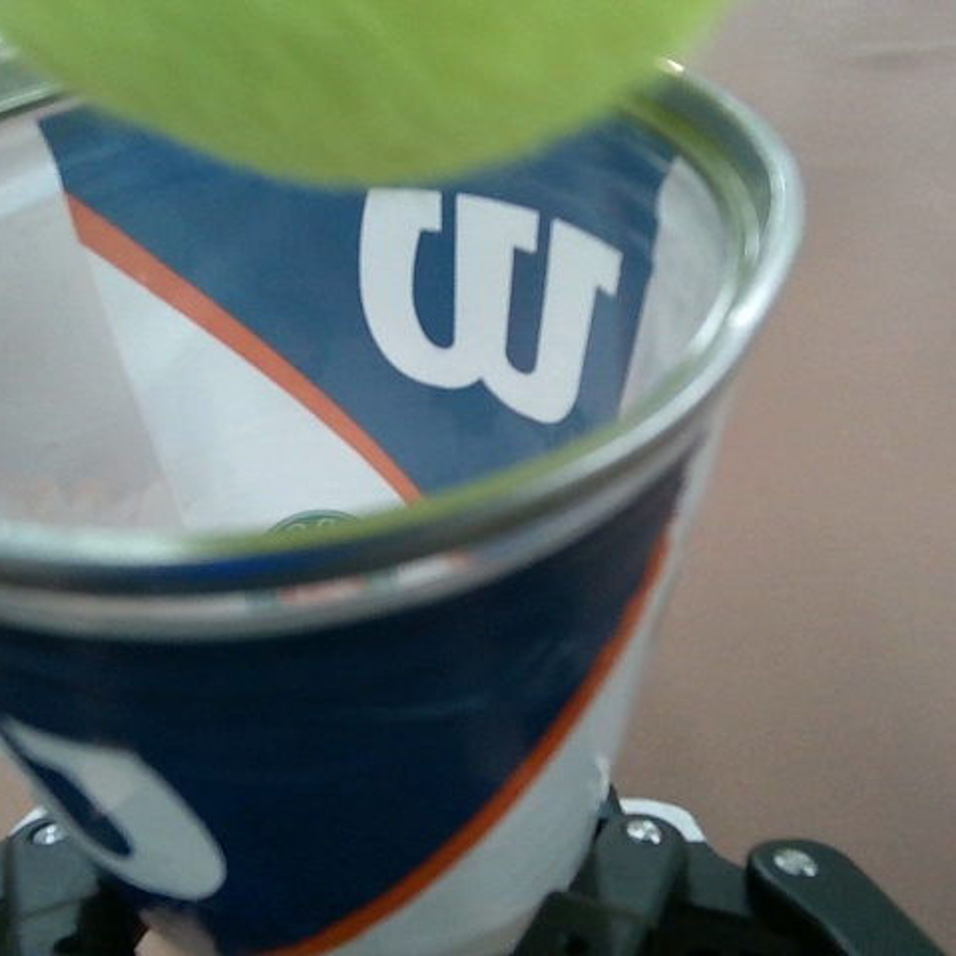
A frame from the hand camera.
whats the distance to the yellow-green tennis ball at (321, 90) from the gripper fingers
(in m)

0.132 meters

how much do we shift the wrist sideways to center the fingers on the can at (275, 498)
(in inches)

left: 0.7 inches

